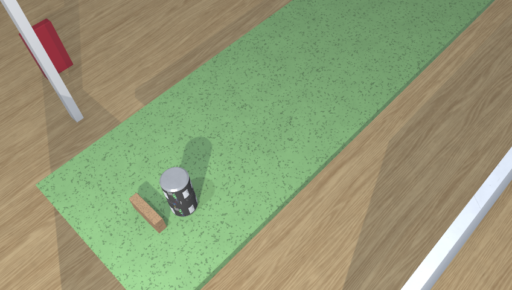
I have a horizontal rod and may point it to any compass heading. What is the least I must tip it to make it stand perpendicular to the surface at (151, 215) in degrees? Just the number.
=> 89
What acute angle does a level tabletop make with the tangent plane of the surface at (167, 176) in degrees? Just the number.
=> 0
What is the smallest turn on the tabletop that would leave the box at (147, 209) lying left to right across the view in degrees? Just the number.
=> 45
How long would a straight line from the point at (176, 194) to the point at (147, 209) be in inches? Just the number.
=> 4
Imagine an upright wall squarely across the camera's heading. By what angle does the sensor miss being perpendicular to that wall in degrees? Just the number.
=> 37
